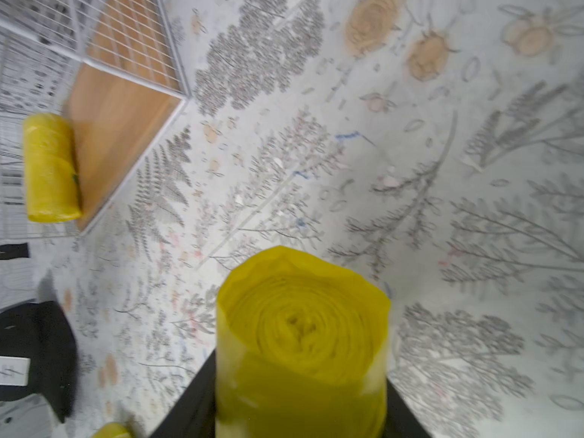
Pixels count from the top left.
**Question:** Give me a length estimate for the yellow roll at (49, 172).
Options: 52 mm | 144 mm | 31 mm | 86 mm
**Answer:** 144 mm

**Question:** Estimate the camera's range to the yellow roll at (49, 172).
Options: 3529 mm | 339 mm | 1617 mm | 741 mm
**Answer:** 339 mm

